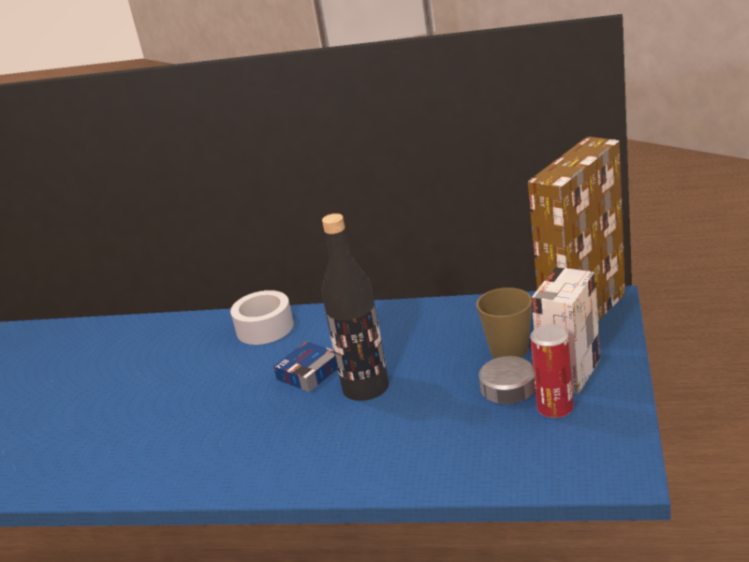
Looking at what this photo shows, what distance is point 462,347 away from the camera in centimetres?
163.4

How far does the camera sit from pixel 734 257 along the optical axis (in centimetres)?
307.7

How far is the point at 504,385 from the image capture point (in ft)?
4.813

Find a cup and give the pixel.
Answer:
(506,328)

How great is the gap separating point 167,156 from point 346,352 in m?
0.831

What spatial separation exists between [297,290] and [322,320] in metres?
0.482

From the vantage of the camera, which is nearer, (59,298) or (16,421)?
(16,421)

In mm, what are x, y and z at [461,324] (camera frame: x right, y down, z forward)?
(149, 75, 1697)

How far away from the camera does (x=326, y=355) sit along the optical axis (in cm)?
162.5

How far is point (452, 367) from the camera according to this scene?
5.214 feet

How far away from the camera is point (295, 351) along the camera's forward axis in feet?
5.412

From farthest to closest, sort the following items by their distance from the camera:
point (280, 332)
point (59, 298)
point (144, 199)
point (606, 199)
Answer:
point (59, 298) > point (144, 199) > point (280, 332) > point (606, 199)

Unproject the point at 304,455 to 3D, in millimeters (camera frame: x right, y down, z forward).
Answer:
(-102, 257, 1453)

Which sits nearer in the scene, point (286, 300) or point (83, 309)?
point (286, 300)

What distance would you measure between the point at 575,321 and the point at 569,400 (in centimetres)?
11.4

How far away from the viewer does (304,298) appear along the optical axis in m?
2.260

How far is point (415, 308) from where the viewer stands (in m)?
1.766

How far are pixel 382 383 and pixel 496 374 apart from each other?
18.2cm
